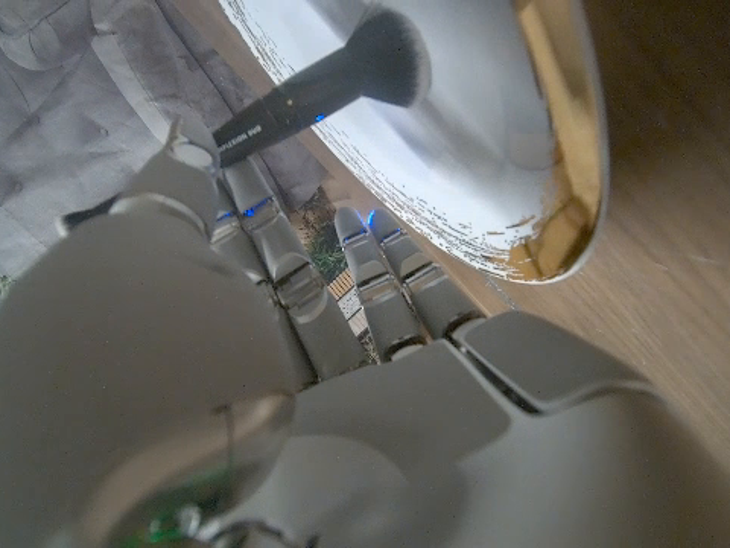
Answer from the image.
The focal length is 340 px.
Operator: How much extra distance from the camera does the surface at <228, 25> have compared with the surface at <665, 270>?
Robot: By about 0.205 metres.
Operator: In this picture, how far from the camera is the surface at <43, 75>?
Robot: Estimated at 0.475 metres.
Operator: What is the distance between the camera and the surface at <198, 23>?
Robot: Somewhere near 0.435 metres.
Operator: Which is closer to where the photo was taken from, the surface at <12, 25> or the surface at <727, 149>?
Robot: That's the surface at <727, 149>.
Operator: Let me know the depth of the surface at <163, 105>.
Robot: Somewhere near 0.498 metres.
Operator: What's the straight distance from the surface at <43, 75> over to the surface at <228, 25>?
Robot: About 0.375 metres.
